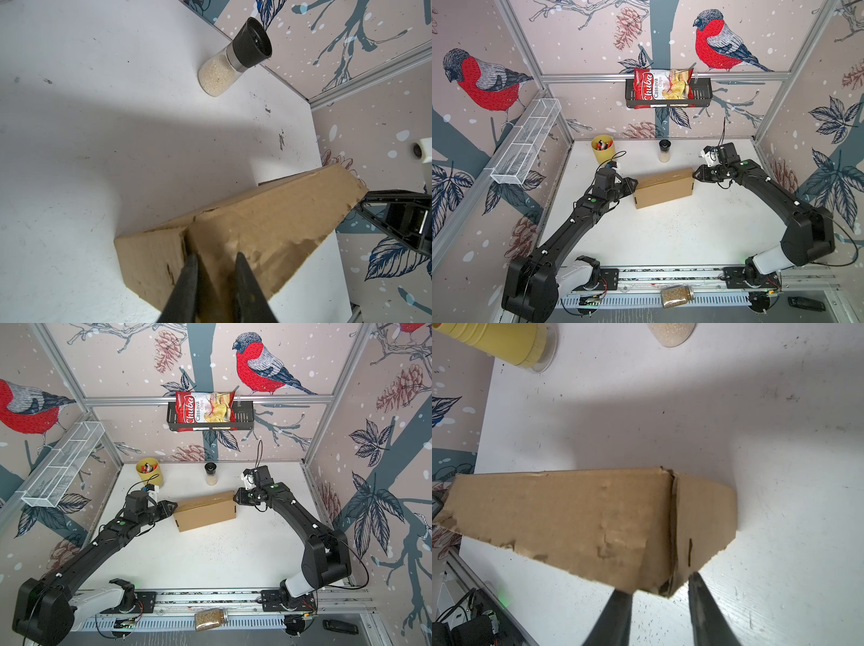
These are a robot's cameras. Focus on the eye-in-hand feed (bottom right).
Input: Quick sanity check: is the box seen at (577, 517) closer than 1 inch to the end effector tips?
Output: no
